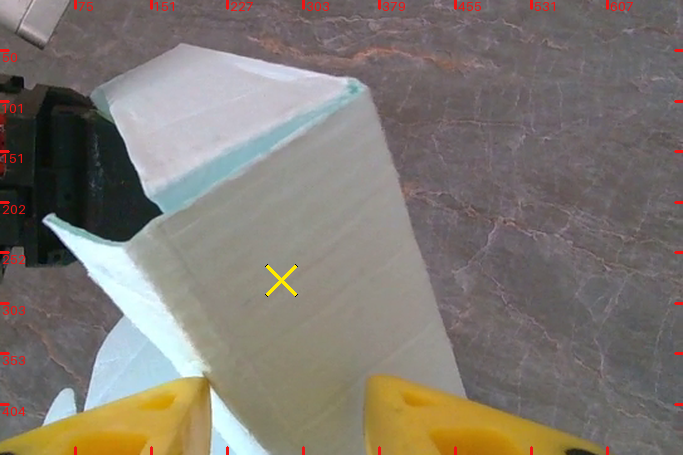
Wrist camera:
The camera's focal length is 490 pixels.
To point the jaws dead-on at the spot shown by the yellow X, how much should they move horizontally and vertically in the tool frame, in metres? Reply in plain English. Pointing the fingers straight at the spot shown by the yellow X calls for a shift of 0.001 meters to the left and 0.025 meters up.
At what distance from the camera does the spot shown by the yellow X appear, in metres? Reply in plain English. Along the camera's viewing axis, the spot shown by the yellow X is 0.084 meters out.
